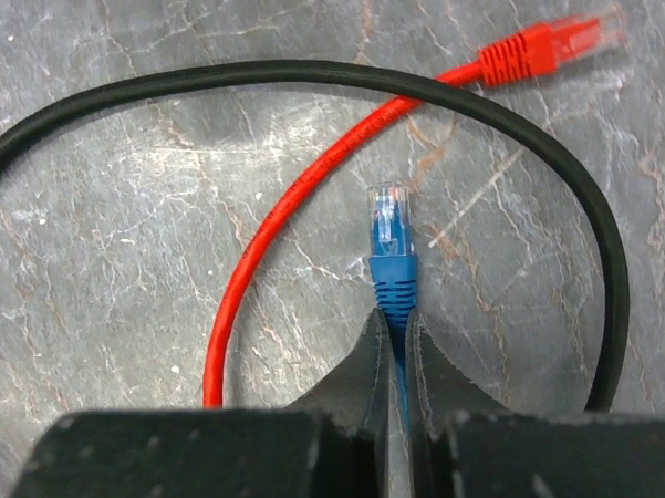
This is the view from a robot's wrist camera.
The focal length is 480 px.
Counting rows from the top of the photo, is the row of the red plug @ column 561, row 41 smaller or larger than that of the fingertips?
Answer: smaller
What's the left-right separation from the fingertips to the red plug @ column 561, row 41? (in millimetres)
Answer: right 48 mm
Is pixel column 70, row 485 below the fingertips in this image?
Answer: yes
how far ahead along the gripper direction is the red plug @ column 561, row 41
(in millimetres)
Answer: roughly 60 mm
